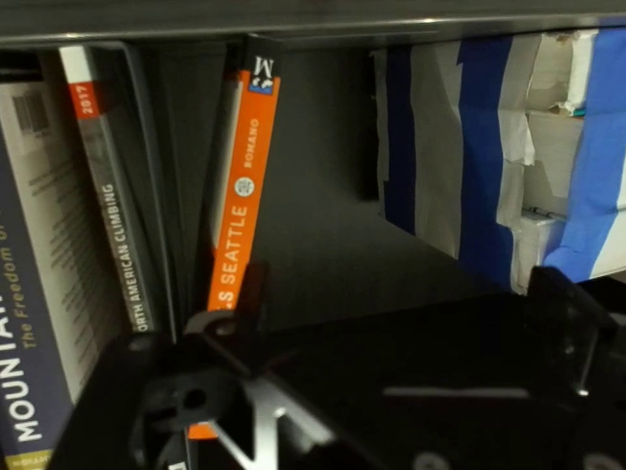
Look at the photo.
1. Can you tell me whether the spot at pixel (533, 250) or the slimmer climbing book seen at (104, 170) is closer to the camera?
the slimmer climbing book seen at (104, 170)
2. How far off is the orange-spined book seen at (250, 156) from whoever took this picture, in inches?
roughly 7.4 inches
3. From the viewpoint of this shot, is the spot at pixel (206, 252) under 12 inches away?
yes
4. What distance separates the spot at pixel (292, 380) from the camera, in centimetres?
roughly 9.0 centimetres
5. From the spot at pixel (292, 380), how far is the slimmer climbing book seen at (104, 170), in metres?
roughly 0.141 metres
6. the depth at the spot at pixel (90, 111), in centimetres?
roughly 18.4 centimetres
